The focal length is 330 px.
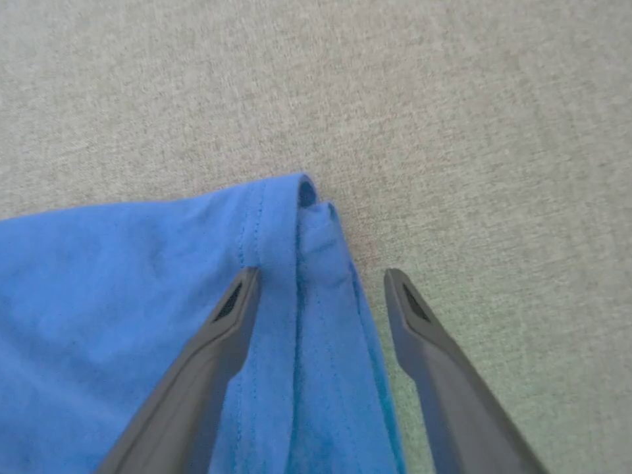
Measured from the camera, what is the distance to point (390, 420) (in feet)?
0.336

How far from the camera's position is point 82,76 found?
13.8 centimetres

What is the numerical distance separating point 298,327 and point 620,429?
11.1 centimetres

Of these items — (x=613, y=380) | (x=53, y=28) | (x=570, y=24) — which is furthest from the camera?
(x=53, y=28)

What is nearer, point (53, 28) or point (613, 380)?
point (613, 380)

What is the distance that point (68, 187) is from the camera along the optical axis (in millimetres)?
128

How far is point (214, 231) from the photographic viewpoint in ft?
0.346

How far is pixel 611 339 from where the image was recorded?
104mm

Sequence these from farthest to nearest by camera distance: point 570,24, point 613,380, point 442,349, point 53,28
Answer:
point 53,28 → point 570,24 → point 613,380 → point 442,349

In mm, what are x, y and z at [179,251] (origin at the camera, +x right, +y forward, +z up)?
(-45, 108, -5)

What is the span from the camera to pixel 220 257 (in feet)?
0.337

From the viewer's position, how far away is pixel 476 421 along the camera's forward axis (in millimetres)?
59

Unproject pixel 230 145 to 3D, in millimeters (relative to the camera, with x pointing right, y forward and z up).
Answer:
(-33, 124, 35)

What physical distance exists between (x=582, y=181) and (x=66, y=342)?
7.47 inches

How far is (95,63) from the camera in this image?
139 millimetres

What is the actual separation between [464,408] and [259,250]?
6.7 centimetres

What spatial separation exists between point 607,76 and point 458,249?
0.091m

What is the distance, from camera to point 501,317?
0.108m

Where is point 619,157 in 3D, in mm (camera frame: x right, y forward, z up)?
(110, 112, 29)

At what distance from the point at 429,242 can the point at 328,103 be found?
0.065m

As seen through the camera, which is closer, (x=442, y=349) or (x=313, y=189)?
(x=442, y=349)

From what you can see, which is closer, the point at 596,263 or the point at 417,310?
the point at 417,310

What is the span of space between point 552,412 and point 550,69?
0.124 m
